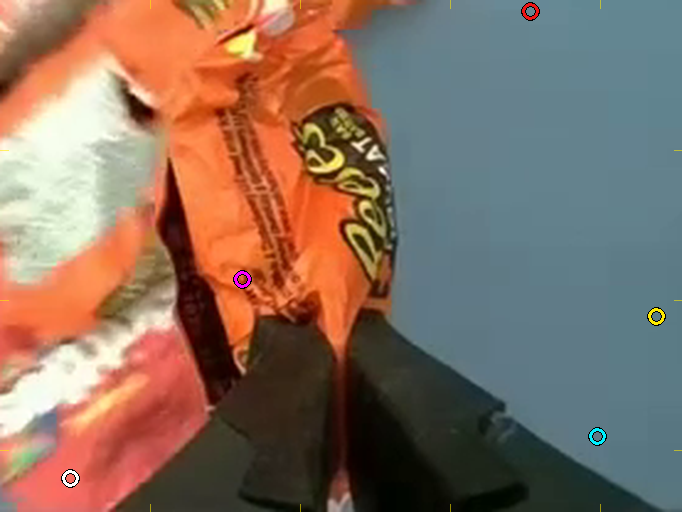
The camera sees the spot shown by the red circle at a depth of 192 millimeters.
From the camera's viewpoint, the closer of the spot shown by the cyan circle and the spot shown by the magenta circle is the spot shown by the magenta circle.
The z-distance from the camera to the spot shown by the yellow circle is 178 millimeters.
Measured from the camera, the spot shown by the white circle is 174 millimeters away.
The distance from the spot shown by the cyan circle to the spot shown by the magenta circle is 103 millimeters.
